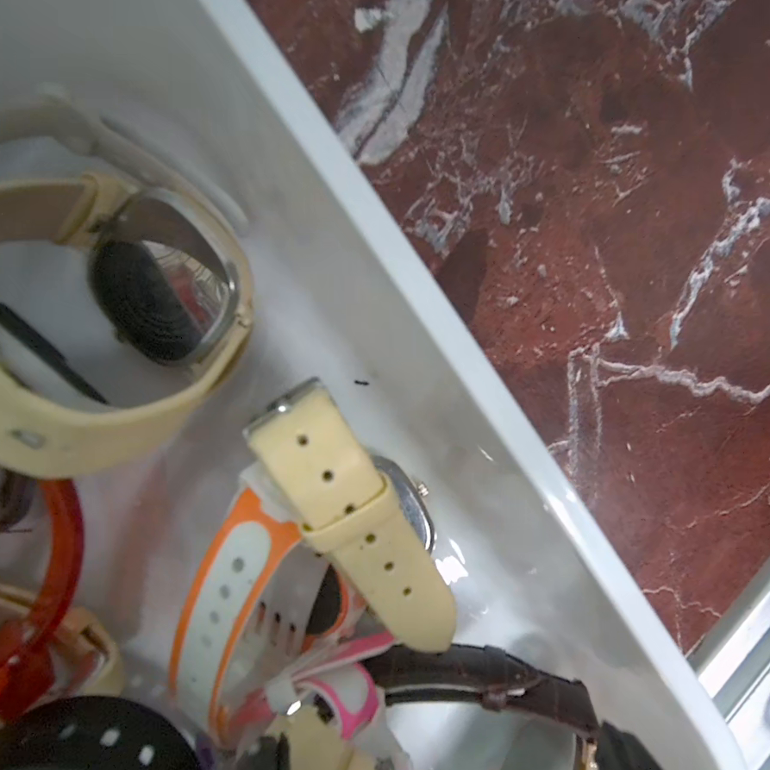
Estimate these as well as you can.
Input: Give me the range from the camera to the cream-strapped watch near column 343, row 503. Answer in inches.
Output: 3.9in
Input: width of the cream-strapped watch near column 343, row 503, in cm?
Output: 1.6cm
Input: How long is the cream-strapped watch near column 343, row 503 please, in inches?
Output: 2.2in
